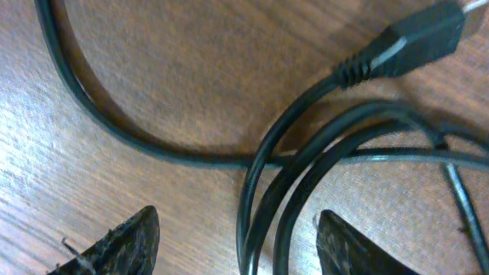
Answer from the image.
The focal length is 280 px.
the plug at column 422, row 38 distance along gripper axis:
28 mm
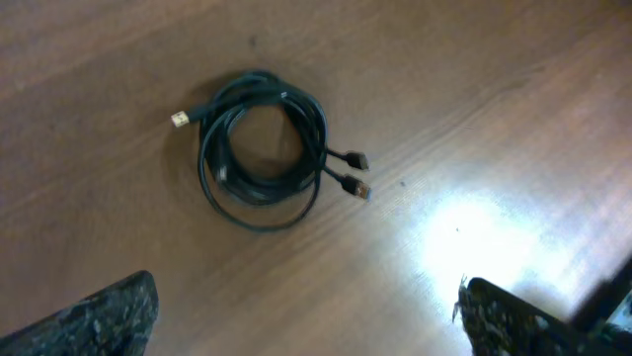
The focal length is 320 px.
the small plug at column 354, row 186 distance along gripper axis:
208 mm
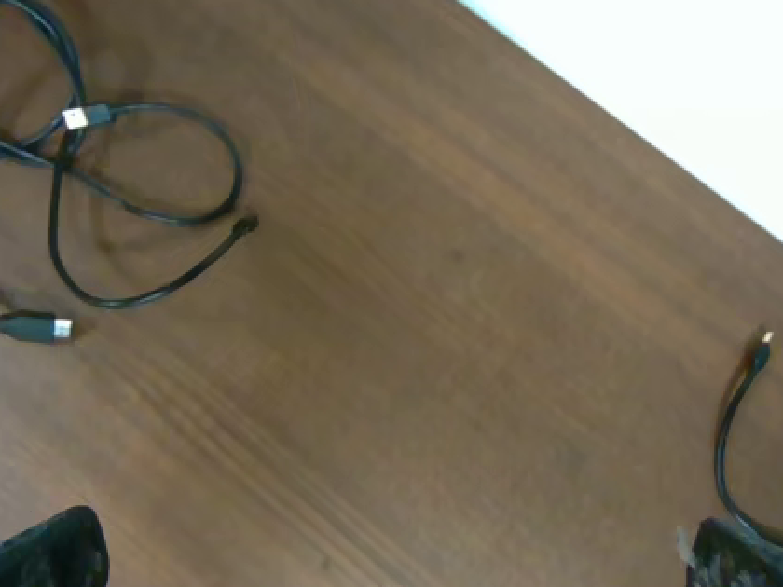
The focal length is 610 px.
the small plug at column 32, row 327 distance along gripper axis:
298 mm
